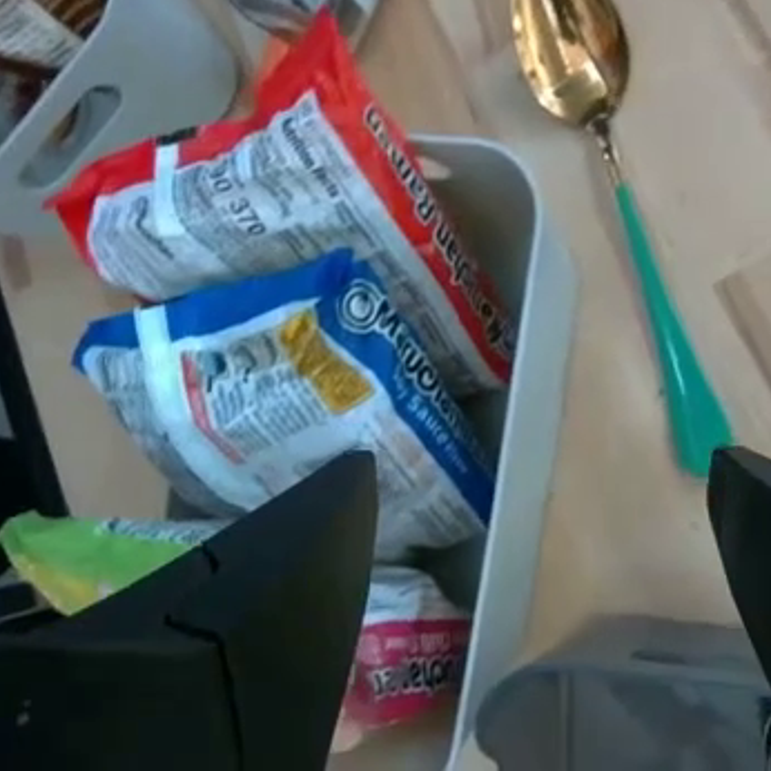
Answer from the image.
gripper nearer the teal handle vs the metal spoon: The teal handle
